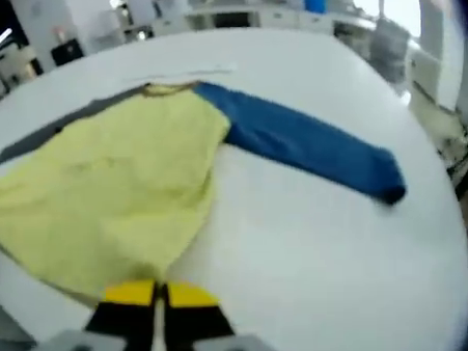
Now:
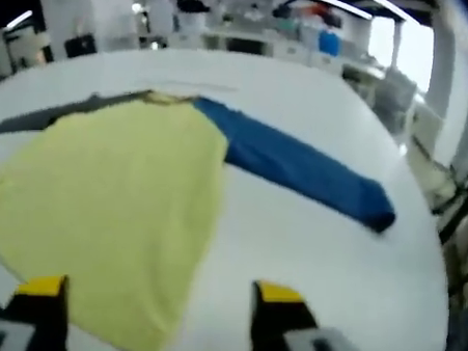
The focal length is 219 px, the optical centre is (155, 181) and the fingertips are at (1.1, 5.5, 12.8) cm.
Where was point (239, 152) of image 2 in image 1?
[242, 134]
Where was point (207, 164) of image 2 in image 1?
[210, 150]
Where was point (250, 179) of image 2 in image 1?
[255, 161]
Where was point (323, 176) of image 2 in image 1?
[329, 150]
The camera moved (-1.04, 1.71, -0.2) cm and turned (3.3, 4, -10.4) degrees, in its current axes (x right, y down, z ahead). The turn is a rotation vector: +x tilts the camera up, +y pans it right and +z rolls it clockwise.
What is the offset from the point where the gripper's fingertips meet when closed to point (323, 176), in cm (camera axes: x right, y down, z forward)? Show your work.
Match in image 1: (329, 150)
Lens distortion: too large to triangulate
Depth by eye ≈ 23.2 cm
Right of the camera ≈ 22.6 cm
Down from the camera ≈ -0.7 cm
Offset = (right, down, depth) - fingertips = (22.6, -0.7, 23.2) - (1.1, 5.5, 12.8) = (21.5, -6.2, 10.4) cm
Between the fingers? no
